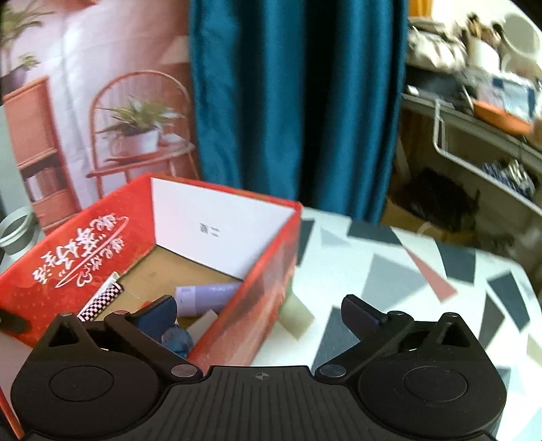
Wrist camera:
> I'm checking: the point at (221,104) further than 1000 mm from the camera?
no
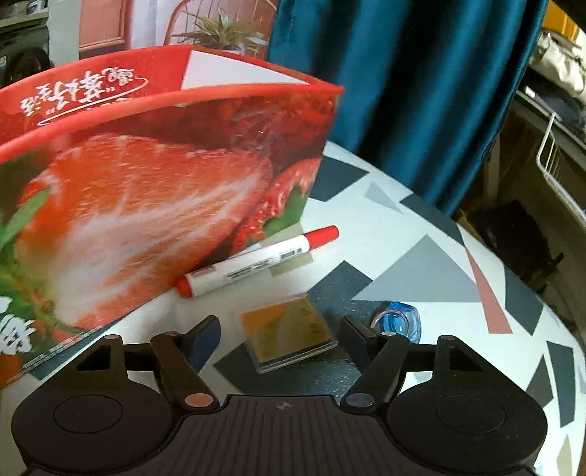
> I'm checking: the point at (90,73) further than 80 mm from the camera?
yes
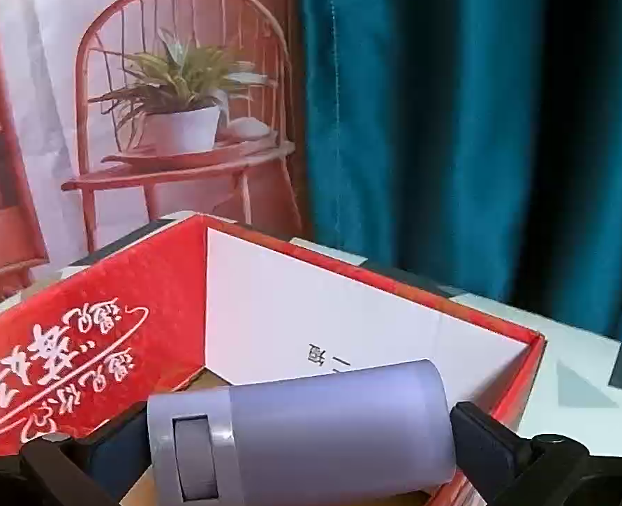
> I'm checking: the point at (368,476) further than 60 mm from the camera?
yes
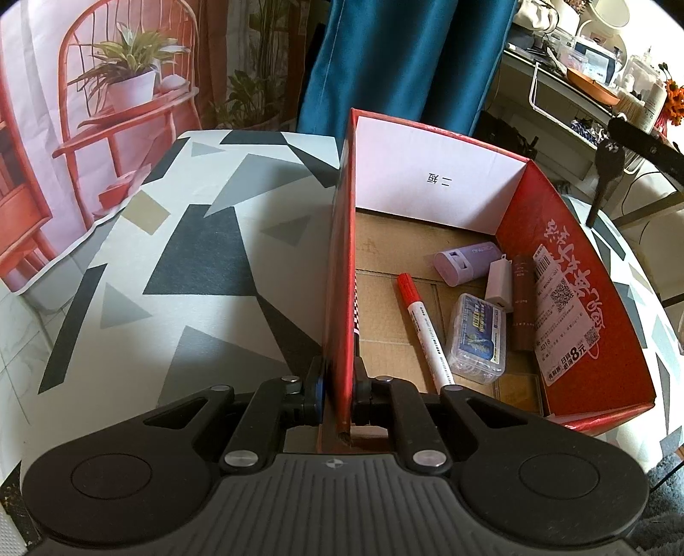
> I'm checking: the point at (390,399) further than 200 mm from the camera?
no
